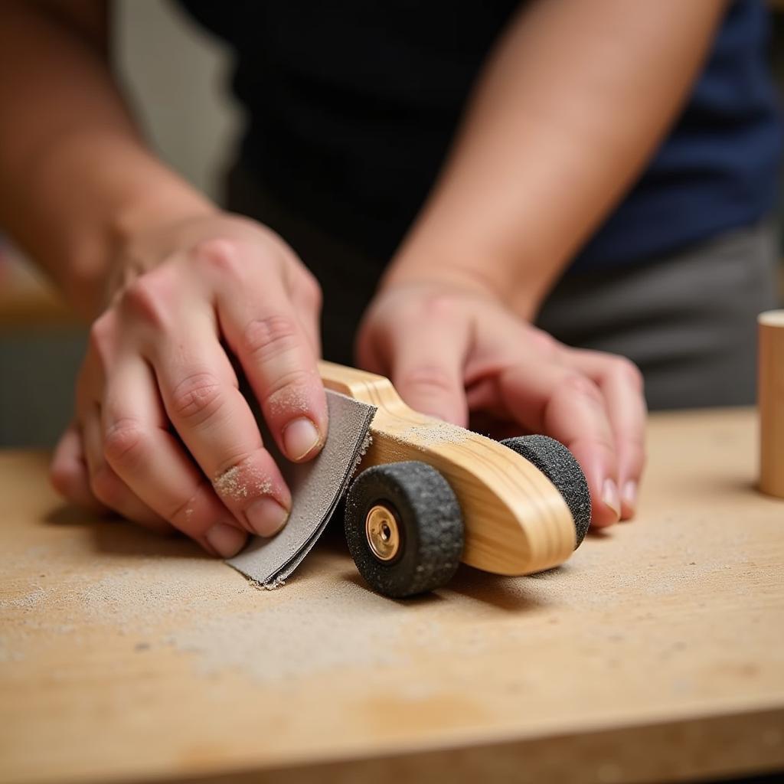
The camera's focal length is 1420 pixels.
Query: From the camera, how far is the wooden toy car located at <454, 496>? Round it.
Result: Around 43 cm.
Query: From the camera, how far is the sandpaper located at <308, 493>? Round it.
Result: Around 48 cm.
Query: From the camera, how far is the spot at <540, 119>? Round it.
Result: Around 61 cm.
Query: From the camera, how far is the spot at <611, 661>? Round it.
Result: Around 39 cm.
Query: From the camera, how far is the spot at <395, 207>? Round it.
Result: Around 70 cm.
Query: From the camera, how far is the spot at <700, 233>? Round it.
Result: Around 71 cm.
